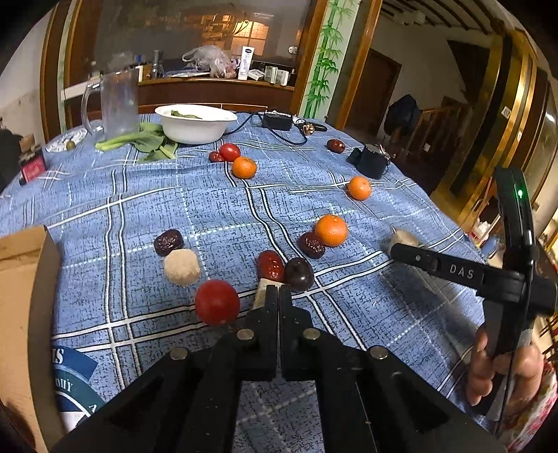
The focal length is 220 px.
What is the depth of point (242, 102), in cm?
78.7
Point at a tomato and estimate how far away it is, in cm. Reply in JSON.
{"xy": [217, 302], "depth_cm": 12.3}
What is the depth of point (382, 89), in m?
3.556
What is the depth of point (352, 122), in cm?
413.5
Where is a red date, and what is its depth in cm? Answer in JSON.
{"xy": [270, 265], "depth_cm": 16.2}
